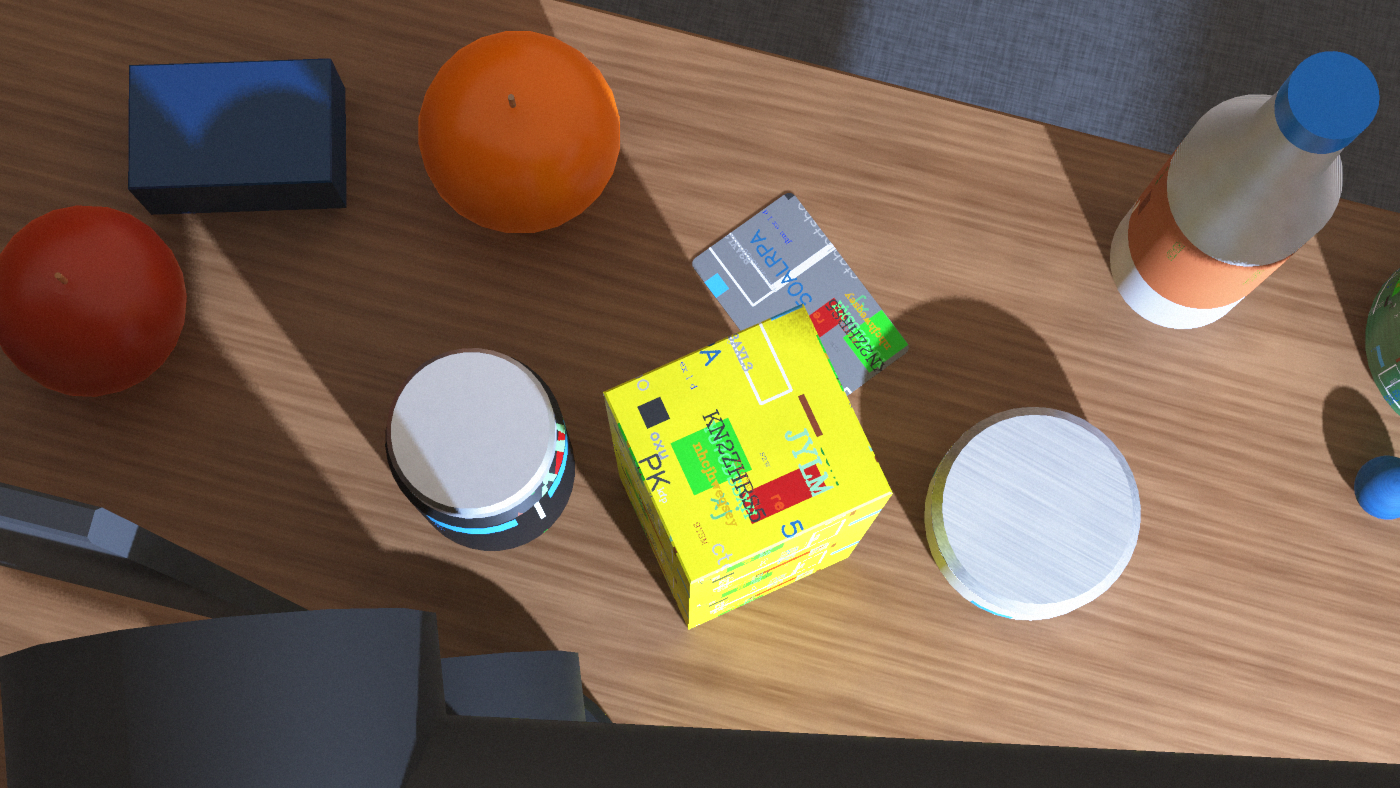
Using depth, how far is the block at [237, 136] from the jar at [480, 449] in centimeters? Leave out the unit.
18.9
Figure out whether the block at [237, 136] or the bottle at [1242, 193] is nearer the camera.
bottle
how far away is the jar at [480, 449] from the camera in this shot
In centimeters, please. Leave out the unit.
83.8
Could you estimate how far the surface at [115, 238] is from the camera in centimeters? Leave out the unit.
89.6
